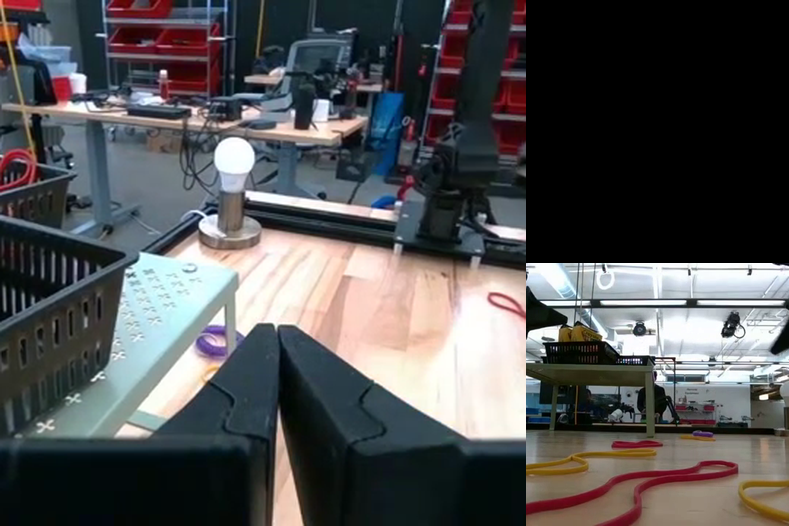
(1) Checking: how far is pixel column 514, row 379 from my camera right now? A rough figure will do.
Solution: 18 inches
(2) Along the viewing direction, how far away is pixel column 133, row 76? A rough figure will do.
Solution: 181 inches
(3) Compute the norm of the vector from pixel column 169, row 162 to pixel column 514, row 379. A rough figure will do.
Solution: 153 inches
